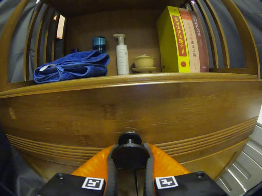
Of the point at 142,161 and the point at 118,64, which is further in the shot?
the point at 118,64

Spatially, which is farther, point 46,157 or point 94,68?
point 94,68

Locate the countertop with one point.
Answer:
[128, 78]

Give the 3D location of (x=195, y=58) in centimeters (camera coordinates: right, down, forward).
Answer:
(22.3, -15.7, 35.9)

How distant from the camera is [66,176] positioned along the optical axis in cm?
6.1

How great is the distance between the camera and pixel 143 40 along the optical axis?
52.7cm

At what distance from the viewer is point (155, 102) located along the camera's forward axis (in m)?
0.145

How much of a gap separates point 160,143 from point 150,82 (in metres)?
0.100

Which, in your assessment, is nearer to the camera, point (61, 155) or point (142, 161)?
point (142, 161)

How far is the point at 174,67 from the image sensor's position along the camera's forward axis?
40.1 centimetres

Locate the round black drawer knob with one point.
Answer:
[130, 152]

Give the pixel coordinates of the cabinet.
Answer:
(12, 53)

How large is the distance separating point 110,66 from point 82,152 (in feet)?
1.538

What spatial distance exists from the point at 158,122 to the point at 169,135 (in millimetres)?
31

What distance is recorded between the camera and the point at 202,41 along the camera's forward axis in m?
0.343

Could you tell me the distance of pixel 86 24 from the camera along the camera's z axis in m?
0.493

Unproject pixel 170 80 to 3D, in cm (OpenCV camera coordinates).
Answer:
(4.7, -2.4, 14.0)

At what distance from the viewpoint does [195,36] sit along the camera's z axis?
34.0cm

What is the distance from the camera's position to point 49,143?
156mm

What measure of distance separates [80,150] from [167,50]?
1.530 ft
